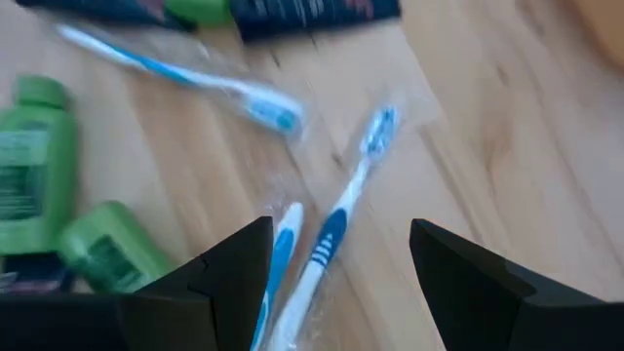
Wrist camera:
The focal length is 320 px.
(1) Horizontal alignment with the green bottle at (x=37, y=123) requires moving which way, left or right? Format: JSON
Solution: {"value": "left"}
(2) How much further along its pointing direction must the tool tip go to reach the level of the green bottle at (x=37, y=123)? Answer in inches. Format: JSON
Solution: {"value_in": 3.0}
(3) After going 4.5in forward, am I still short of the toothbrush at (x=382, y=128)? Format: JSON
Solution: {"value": false}
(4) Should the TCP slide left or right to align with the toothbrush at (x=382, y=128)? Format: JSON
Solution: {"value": "right"}
